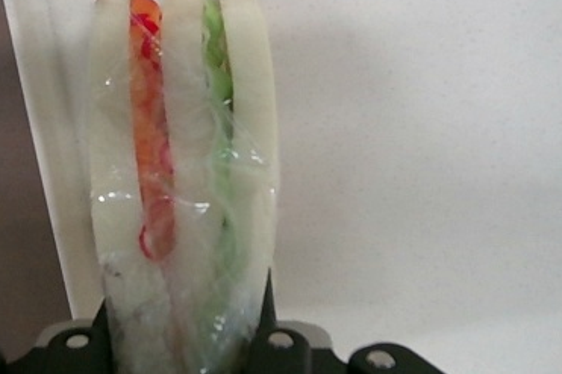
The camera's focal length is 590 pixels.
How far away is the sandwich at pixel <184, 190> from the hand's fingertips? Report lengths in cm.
The gap is 3.2 centimeters.
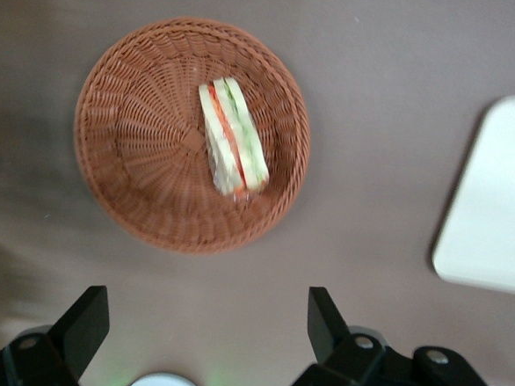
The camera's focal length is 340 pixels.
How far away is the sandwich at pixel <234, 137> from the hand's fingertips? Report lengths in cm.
The gap is 23.5 centimeters.
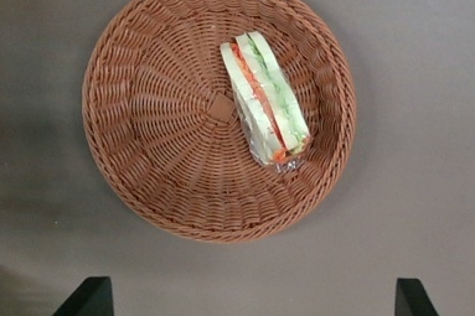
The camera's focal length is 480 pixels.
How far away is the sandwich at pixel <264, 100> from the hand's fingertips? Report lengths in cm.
The gap is 31.8 centimeters.
